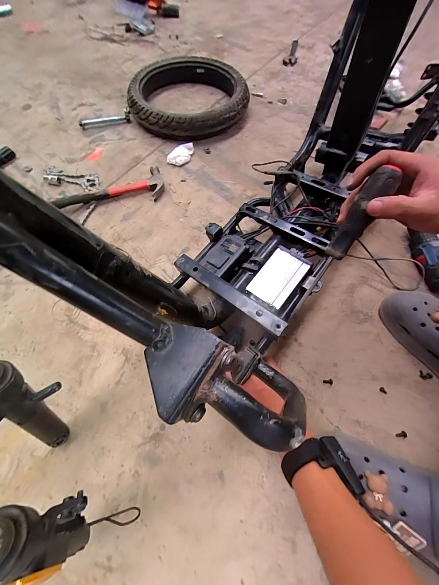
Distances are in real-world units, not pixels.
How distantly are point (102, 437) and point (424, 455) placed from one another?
543mm

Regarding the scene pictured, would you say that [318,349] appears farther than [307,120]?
No

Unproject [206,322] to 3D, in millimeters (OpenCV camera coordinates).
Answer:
(-19, 45, 342)

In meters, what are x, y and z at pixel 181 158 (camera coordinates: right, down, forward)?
(-0.108, -0.376, 0.645)

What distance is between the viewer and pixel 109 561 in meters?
0.334

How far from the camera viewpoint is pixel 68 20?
96.1 cm

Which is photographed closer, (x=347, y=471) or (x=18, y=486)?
(x=347, y=471)

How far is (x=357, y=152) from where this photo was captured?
1.508ft

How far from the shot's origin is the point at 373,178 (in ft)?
0.799

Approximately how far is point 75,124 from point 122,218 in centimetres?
40.5

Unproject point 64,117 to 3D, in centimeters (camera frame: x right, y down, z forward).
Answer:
(-48.5, -54.6, 71.8)

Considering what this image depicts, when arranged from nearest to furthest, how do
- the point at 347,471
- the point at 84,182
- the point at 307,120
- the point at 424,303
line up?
the point at 347,471
the point at 424,303
the point at 84,182
the point at 307,120

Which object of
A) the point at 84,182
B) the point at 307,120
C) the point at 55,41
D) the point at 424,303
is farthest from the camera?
the point at 55,41

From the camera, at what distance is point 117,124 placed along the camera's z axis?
28.13 inches

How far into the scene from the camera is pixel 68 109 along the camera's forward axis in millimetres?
732

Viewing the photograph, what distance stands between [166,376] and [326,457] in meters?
0.269

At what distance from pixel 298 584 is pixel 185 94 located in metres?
1.208

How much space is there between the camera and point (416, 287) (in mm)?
503

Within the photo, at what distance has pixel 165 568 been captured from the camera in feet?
1.082

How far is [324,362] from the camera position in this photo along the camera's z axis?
0.441 m

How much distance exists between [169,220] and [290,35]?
1.304 meters

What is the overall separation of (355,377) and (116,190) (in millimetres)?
677

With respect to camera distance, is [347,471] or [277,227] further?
[277,227]
